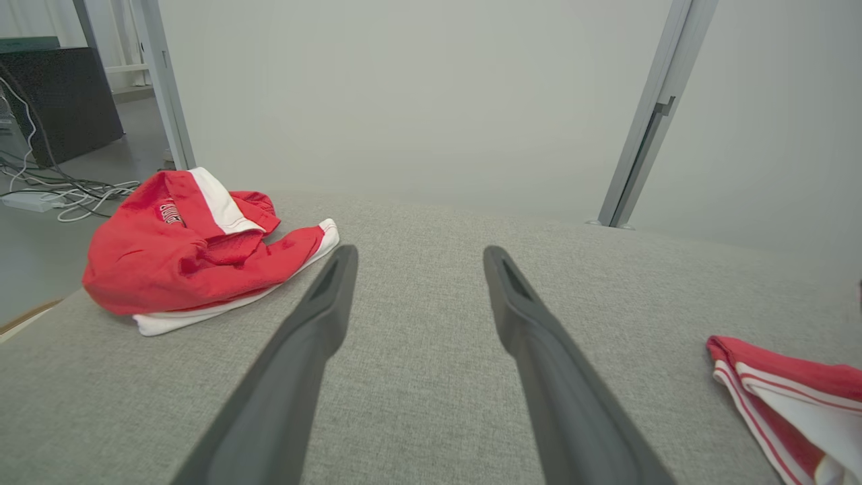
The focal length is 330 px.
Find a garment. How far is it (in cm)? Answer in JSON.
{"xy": [184, 265], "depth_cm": 22.7}
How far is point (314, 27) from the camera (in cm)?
62.9
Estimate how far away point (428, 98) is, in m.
0.656
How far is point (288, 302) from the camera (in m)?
0.259
